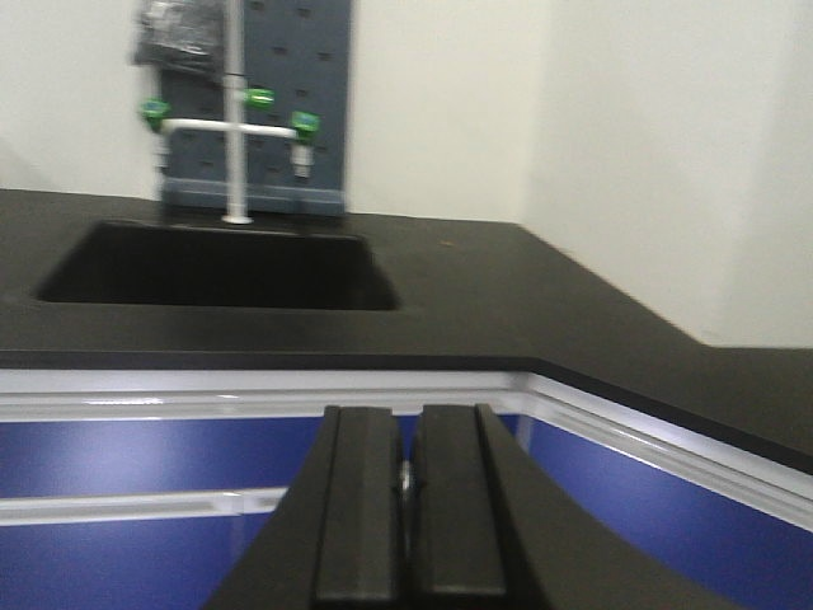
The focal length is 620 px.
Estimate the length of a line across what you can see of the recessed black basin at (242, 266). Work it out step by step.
Actual span ≈ 50.2 cm
Edges: (63, 261), (380, 270)
Span in pixels = sqrt((380 - 63)^2 + (270 - 261)^2) = 317 px
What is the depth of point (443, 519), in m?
0.083
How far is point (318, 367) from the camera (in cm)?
76.5
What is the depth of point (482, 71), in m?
1.445
